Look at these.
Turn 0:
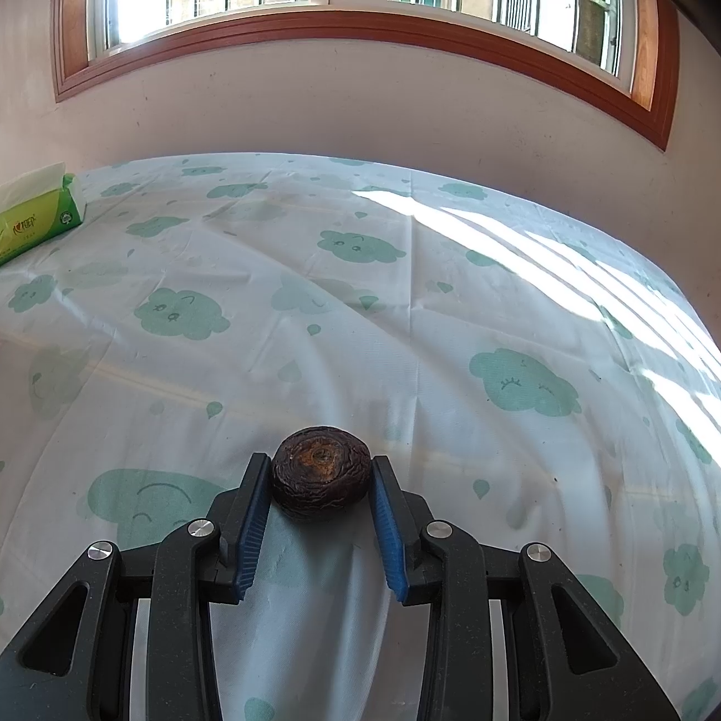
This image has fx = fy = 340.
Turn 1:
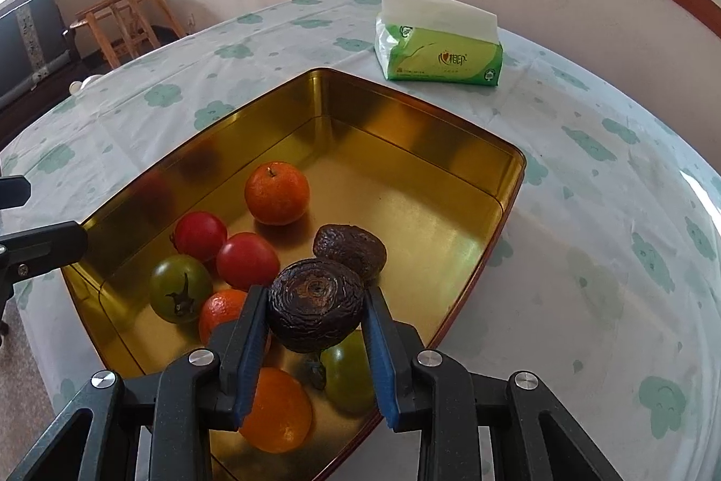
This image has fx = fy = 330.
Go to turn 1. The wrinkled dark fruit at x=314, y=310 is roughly 3.6 centimetres across.
